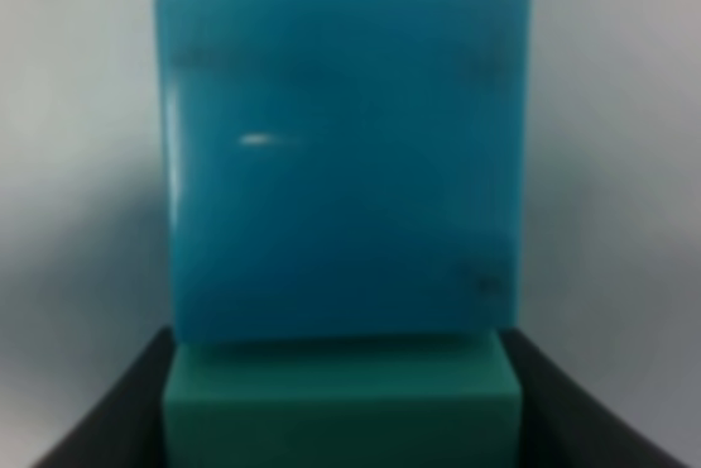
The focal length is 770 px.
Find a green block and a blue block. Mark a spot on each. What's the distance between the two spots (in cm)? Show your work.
Green block: pixel (341, 405), depth ≈ 8.5 cm
Blue block: pixel (341, 158), depth ≈ 8.5 cm
Difference across the image ≈ 2.7 cm
Depth difference = 8.5 - 8.5 = 0.0 cm
Straight-line distance = √(difference across the image² + depth difference²) = √(2.7² + 0.0²) = 2.7 cm
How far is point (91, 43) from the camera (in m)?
0.119
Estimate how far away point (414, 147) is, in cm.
8.6
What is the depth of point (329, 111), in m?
0.084
